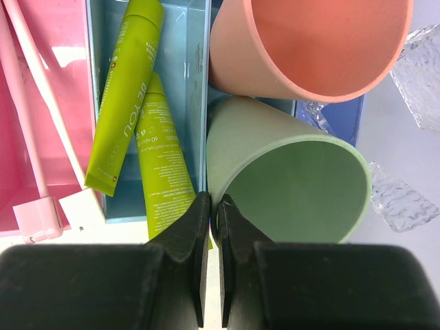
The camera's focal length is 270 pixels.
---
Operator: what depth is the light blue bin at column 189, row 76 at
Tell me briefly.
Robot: 0.237 m.
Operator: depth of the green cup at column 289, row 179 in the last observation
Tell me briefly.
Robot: Roughly 0.200 m.
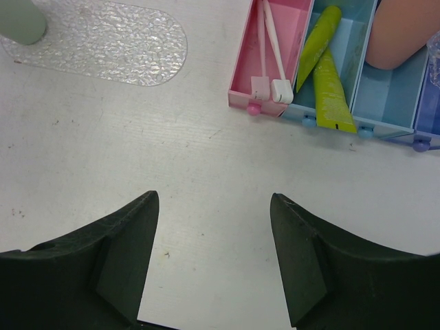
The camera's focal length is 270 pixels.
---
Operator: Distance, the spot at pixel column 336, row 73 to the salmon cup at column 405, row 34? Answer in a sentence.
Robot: I'd say 0.078 m.
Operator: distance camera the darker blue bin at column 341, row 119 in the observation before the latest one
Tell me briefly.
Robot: Roughly 0.265 m from the viewpoint.
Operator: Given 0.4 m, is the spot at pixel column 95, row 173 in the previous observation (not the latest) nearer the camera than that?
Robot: Yep.
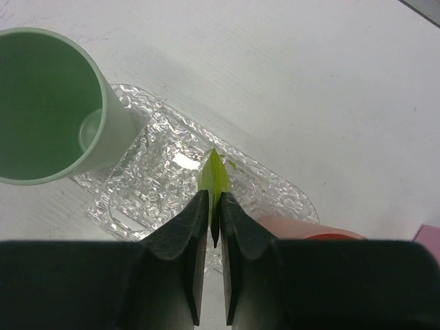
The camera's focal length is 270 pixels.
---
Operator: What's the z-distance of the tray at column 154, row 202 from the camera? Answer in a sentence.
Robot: The tray at column 154, row 202 sits about 0.277 m away.
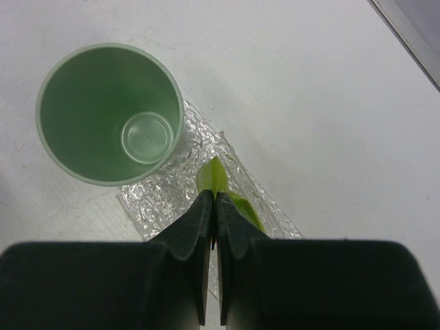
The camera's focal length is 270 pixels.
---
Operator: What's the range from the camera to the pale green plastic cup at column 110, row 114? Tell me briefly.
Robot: Close to 0.247 m.
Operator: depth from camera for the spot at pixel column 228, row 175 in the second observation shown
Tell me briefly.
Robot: 0.400 m.
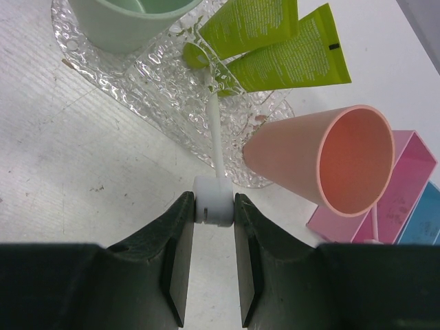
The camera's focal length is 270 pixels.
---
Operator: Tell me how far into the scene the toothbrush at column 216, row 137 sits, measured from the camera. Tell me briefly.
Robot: Around 0.183 m.
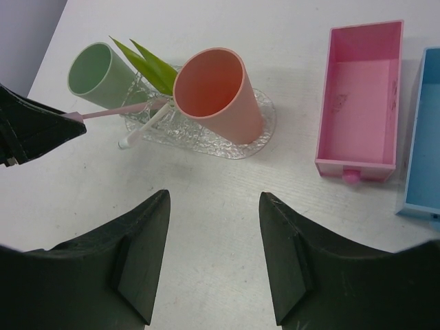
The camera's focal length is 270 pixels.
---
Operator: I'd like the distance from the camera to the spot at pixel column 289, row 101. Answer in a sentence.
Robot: The depth is 0.393 m.
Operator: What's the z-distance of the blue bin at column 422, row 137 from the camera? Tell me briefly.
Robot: 0.311 m.
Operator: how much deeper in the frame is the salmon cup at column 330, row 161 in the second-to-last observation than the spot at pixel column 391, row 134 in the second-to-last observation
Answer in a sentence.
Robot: My estimate is 0.054 m.
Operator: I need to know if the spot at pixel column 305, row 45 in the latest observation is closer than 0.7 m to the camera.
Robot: Yep.
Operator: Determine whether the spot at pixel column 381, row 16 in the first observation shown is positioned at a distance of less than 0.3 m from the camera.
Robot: Yep.
